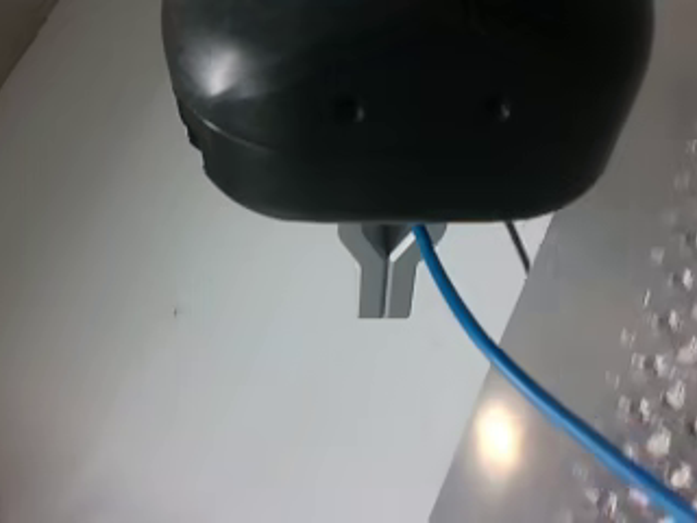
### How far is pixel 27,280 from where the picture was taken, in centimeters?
158.3 cm

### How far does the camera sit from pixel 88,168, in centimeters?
169.4 cm

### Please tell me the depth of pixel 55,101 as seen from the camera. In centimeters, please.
191.7 cm

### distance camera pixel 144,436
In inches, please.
47.7 in

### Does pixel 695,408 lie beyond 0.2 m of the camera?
yep

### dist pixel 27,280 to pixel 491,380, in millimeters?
1537 mm

